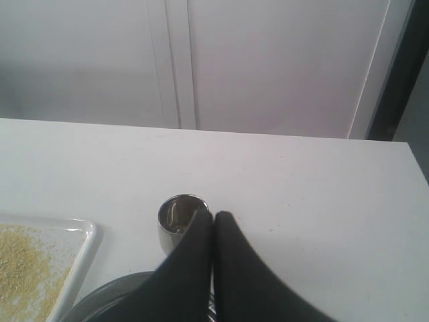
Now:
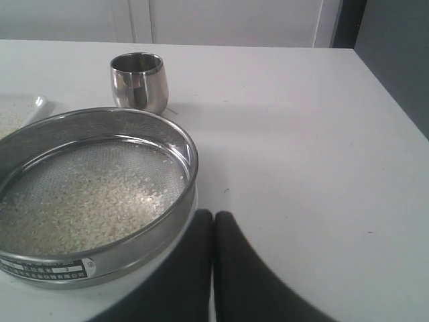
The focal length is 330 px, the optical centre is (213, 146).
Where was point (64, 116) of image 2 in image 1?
[114, 282]
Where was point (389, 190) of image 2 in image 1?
out of view
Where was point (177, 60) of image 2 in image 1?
[219, 158]
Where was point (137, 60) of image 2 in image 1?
[183, 200]
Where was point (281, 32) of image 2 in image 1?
[324, 85]
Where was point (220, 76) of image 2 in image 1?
[263, 185]
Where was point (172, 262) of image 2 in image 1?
on the gripper
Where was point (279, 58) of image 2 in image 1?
[324, 156]
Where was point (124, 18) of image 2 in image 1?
[165, 70]
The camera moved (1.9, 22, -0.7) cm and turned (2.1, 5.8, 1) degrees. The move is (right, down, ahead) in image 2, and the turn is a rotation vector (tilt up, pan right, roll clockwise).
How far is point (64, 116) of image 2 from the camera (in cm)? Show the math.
In image 1: (114, 282)
Lens distortion: small
With the camera's turn undone = (114, 282) rotated by (-2.1, -5.8, -1) degrees = (77, 304)
Parallax in y = 304 - 116 = 188 px
Pixels from centre = 304 - 146 = 158 px
Depth = (focal length * move down - pixels from centre * move ahead) / parallax = (330 * 22 - 158 * (-0.7)) / 188 = (7260 - (-110.6)) / 188 = 7370.6 / 188 = 39.2 cm
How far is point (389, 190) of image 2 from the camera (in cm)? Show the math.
In image 1: out of view, so can't triangulate
Depth by eye ≈ 36.7 cm
